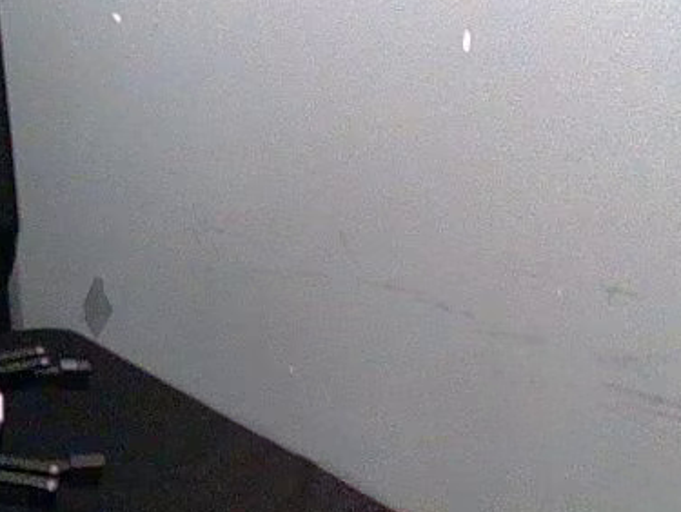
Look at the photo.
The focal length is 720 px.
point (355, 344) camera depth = 58.3 cm
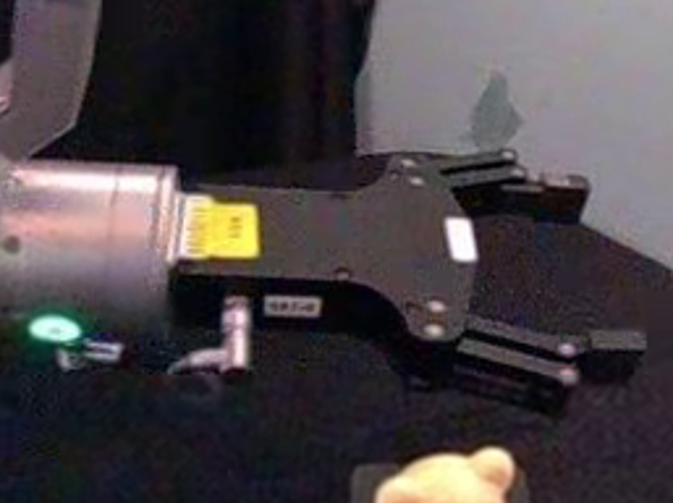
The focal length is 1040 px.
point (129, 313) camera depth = 32.7 cm
